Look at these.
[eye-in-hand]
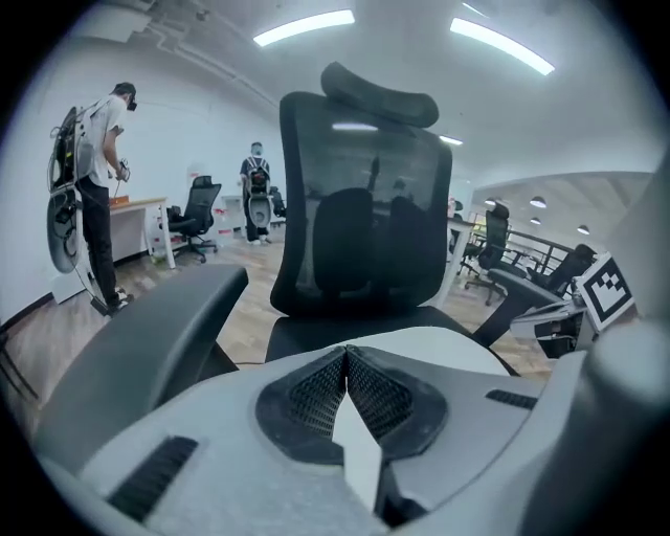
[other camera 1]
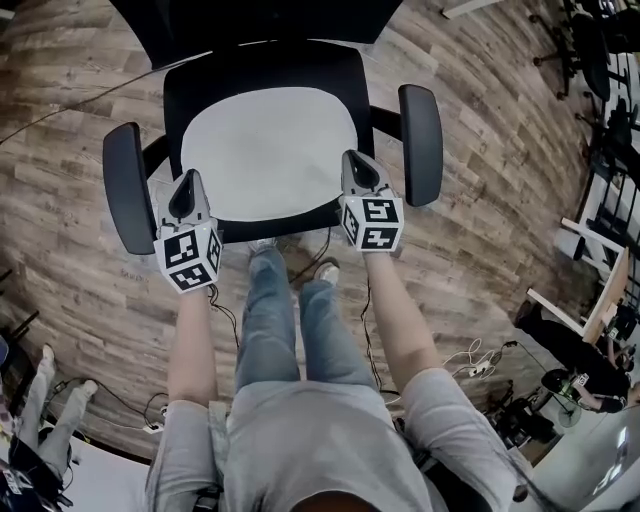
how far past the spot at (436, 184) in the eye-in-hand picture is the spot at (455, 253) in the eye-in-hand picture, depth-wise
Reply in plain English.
The spot at (455, 253) in the eye-in-hand picture sits 24.4 inches further back.
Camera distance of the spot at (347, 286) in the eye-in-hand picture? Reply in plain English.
Close to 14.3 inches.
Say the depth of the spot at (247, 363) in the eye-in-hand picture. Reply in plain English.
Its depth is about 24.6 inches.
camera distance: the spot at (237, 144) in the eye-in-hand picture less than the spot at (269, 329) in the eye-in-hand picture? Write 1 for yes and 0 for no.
0
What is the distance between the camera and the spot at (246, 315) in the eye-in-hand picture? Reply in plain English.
Depth: 35.7 inches.
